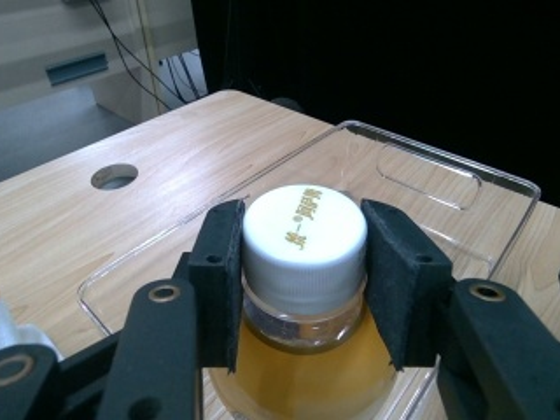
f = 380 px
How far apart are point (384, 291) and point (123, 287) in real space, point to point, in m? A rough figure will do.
Roughly 0.26 m
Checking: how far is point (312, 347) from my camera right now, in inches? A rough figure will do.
Roughly 3 in
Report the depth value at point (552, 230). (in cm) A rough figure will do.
Roughly 35 cm
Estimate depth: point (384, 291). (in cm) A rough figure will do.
Roughly 8 cm
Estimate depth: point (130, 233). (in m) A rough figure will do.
Roughly 0.34 m
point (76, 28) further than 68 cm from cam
Yes
